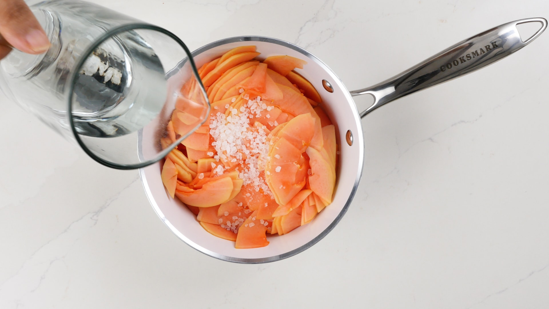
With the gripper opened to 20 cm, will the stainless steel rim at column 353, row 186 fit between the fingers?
Yep.
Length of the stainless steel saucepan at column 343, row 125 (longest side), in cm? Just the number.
34.3
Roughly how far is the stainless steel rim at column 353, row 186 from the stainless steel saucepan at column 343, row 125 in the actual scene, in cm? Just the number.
5.4
